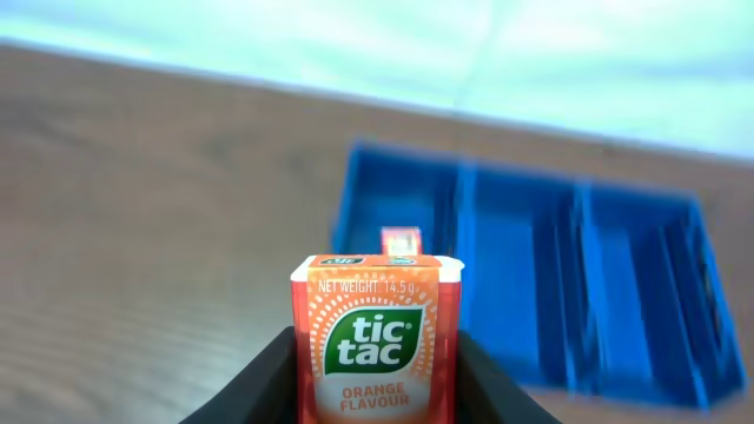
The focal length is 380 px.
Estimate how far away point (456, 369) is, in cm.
7.7
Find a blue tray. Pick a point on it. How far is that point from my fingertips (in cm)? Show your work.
Where the fingertips would meet: at (369, 354), depth ≈ 9.6 cm
Blue tray: at (595, 310), depth ≈ 27.2 cm
Ahead = object depth - fingertip depth = 27.2 - 9.6 = 17.6 cm
Right of the fingertips ≈ 16.2 cm
Down from the fingertips ≈ 3.4 cm
Distance = sqrt(ahead^2 + right^2 + down^2) = sqrt(17.6^2 + 16.2^2 + 3.4^2) = 24.2 cm
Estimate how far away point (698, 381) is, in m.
0.285
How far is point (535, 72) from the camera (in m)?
0.369
